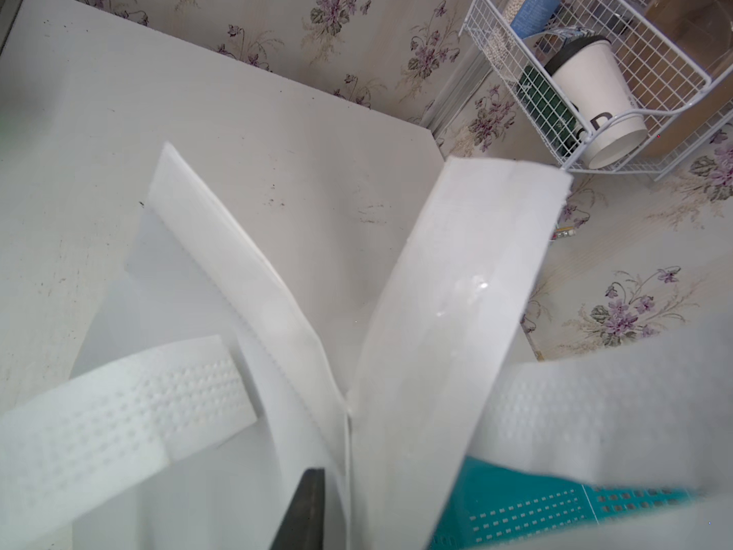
the blue basket at x=504, y=505 left-right relation to gripper = right
Wrist-cam up/down from the tool axis toward the blue basket at x=504, y=505 = down
